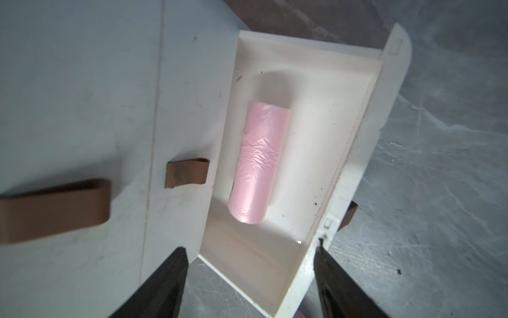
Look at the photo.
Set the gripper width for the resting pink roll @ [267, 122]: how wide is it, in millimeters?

Something like 46 mm.

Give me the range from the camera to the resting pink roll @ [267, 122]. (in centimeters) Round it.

18 cm or so.

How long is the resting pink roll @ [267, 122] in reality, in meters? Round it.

Estimated 0.13 m.

